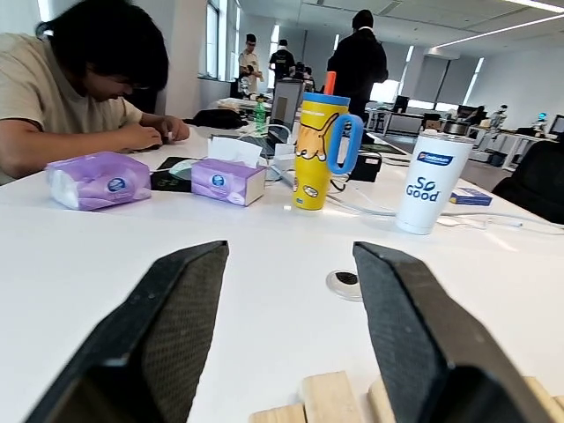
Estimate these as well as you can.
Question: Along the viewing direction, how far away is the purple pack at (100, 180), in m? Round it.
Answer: 0.42 metres.

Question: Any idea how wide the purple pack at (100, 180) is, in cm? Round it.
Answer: 9 centimetres.

